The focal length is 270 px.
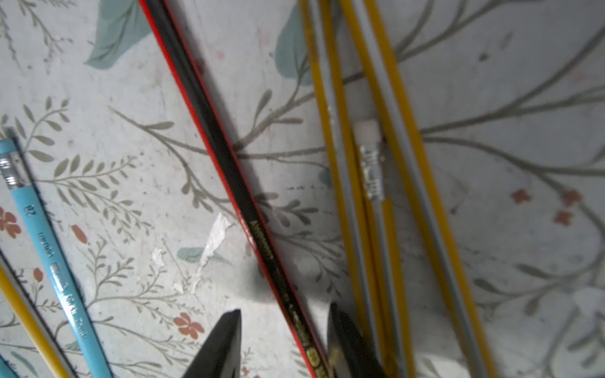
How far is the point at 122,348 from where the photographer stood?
141 mm

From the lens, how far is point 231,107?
7.9 centimetres

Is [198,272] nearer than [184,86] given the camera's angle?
No

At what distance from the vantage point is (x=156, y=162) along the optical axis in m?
0.093

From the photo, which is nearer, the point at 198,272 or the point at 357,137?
the point at 357,137

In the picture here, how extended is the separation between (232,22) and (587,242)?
105 mm

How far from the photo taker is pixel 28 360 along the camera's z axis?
0.576 ft

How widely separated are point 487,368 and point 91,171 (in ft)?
0.496

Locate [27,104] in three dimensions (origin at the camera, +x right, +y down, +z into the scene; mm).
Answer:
(-108, -31, 97)

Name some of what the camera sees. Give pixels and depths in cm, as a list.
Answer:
- red pencil (205, 116): 7.7 cm

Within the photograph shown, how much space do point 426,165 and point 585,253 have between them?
0.044 metres

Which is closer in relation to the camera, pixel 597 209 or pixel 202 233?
pixel 597 209

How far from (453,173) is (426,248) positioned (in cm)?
2.1

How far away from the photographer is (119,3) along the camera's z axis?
2.95 inches

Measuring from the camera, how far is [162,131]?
0.088 metres

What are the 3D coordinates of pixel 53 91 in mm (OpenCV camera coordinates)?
(-92, -34, 92)

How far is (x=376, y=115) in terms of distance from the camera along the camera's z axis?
0.071 meters

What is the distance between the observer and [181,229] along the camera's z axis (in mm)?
102
